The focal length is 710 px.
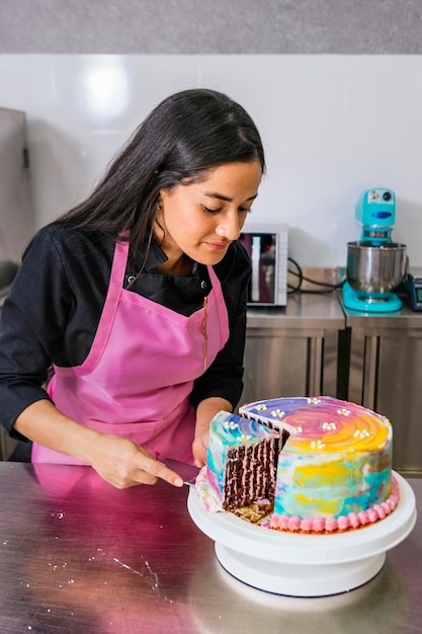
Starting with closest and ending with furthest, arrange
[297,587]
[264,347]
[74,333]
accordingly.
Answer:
[297,587]
[74,333]
[264,347]

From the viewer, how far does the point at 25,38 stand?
2791mm

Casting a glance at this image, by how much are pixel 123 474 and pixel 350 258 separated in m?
1.72

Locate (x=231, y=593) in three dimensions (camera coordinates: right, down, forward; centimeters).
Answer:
(3, 38, 98)

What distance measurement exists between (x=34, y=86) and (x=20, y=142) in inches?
9.2

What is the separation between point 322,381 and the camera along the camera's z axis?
260cm

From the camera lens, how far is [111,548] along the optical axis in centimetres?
110

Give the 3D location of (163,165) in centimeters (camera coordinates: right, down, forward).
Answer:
(-9, -28, 130)

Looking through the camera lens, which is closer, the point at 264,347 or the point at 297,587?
the point at 297,587

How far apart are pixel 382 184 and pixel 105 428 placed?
5.95 feet

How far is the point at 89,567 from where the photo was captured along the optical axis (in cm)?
105

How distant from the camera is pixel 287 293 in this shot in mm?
2891

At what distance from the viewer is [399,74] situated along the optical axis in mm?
2750

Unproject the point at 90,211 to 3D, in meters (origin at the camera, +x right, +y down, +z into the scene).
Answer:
(-0.24, -0.21, 1.40)

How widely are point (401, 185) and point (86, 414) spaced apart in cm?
185

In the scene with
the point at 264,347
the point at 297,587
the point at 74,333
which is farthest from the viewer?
the point at 264,347

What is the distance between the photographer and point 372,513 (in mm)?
1005

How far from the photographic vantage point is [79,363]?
4.71 feet

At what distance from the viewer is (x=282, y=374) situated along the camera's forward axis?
2604mm

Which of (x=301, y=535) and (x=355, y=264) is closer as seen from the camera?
(x=301, y=535)

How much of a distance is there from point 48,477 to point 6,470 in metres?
0.10

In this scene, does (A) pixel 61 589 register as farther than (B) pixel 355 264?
No

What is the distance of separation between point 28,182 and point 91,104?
0.41 m
